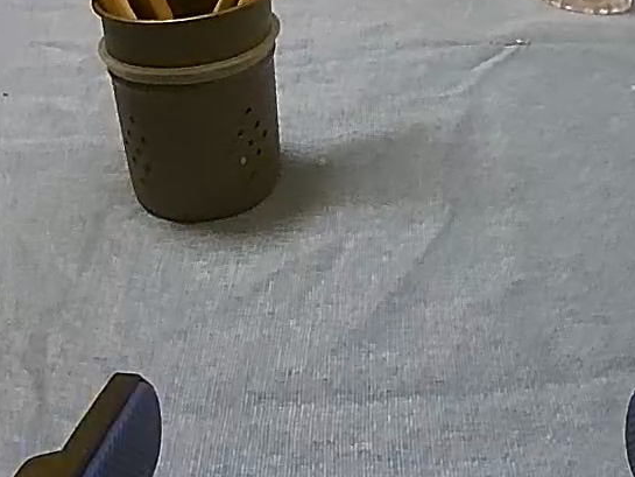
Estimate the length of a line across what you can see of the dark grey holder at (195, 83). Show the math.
Real span ~ 7.0 cm
Edge pixels: (113, 91), (275, 89)
Apparent span = sqrt((275 - 113)**2 + (91 - 89)**2) = 162 px
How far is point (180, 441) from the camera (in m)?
0.22
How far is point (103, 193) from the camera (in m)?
0.33
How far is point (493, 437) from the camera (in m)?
0.22
